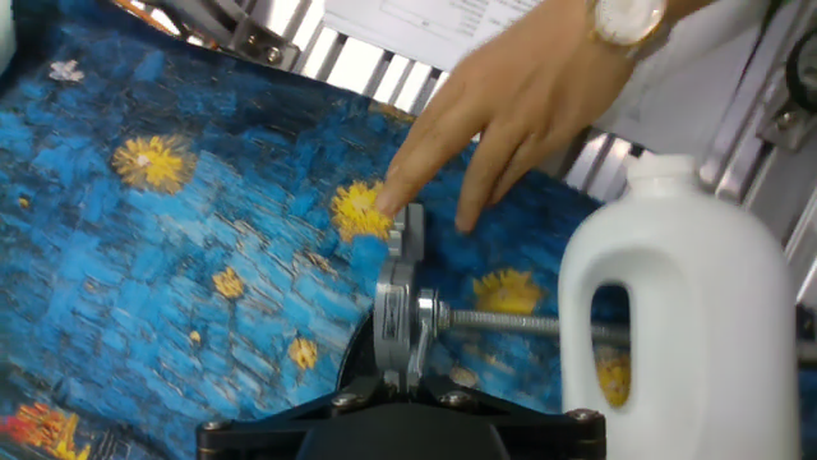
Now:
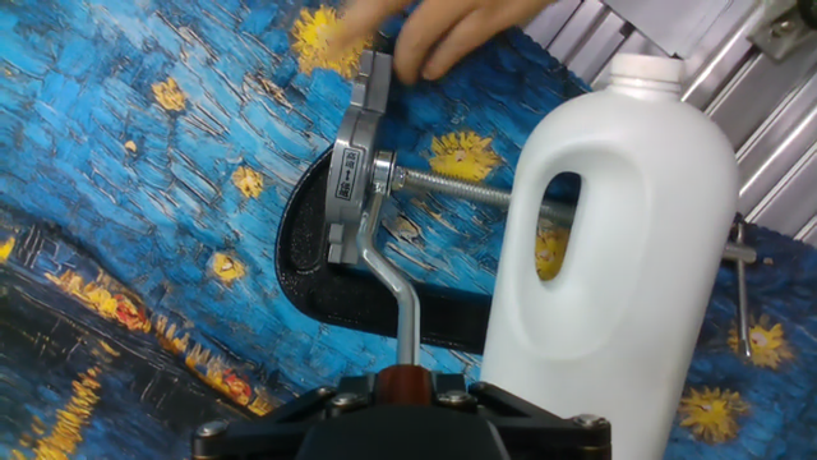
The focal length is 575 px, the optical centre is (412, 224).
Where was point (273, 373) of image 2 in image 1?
out of view
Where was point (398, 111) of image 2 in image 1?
[437, 261]
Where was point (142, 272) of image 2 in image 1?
out of view
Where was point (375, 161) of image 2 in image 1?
[418, 301]
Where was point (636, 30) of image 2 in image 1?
[645, 148]
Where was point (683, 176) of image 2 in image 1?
[724, 261]
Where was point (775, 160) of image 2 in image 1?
out of view
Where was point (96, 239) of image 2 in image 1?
[164, 434]
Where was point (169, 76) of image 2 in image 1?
[227, 265]
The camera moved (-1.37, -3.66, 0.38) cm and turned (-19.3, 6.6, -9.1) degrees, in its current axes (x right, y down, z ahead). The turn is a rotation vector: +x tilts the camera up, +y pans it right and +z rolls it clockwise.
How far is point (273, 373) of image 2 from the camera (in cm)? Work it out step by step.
In image 1: out of view, so can't triangulate
Estimated depth: about 46.3 cm
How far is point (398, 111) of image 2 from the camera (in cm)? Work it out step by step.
In image 1: (437, 261)
Lens distortion: small
With the camera's turn undone = (437, 261) rotated by (19.3, -6.6, 9.1) degrees = (380, 62)
Disparity in y = 62 - 111 = -49 px
Pixels from centre = 62 - 224 = -162 px
Depth = (focal length * move down - pixels from centre * move ahead) / disparity = (575 * (-3.66) - (-162) * 0.38) / (-49) = (-2104.5 - (-61.56)) / (-49) = -2042.94 / (-49) = 41.7 cm
